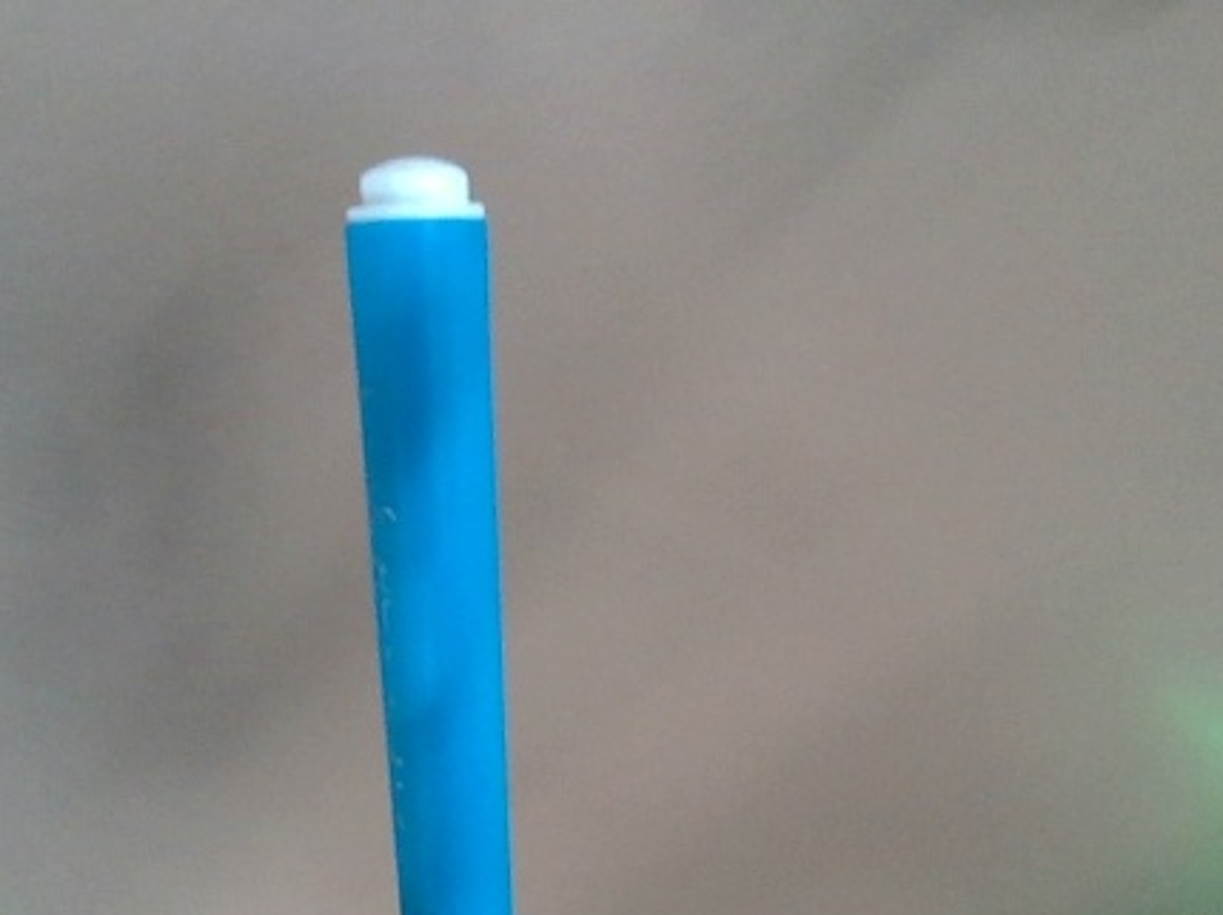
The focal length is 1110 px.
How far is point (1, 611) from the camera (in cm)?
31.3
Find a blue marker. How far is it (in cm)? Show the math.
Location: (434, 625)
Edges: (380, 672), (505, 664)
Apparent span = √((505 - 380)² + (672 - 664)²) = 125 px
True span ≈ 1.5 cm
Distance from the camera = focal length · true span / apparent span = 1110 · 1.5 / 125 = 13.3 cm
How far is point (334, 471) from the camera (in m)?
0.31
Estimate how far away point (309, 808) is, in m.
0.39
